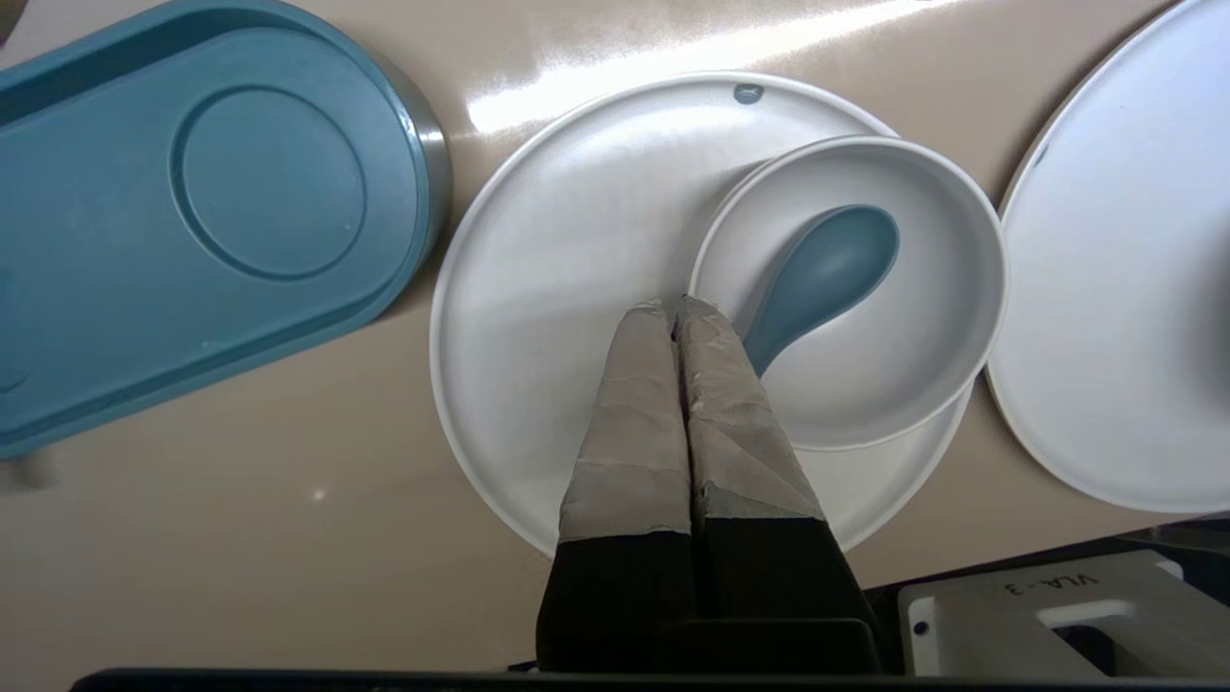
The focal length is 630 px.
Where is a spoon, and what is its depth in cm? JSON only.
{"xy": [834, 267], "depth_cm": 24.4}
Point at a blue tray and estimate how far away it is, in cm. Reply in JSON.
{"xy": [228, 179], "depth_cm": 23.3}
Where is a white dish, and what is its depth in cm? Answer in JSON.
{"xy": [1112, 352], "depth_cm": 28.7}
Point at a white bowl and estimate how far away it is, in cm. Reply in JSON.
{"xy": [873, 373], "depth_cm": 25.9}
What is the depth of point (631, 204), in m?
0.26
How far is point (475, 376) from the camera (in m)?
0.28
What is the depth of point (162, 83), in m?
0.22
